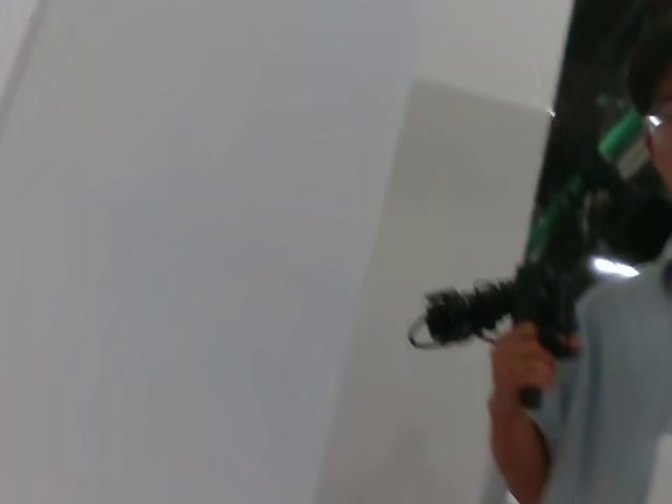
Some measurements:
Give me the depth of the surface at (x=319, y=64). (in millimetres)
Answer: approximately 900 millimetres
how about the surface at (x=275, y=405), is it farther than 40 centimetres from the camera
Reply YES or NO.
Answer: YES
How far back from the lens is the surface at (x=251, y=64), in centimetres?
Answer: approximately 88.7 centimetres
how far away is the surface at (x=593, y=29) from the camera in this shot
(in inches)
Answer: approximately 162.1 inches
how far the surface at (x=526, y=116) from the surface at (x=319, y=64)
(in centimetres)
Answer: approximately 111.4 centimetres
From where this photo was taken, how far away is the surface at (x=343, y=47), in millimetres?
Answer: approximately 909 millimetres
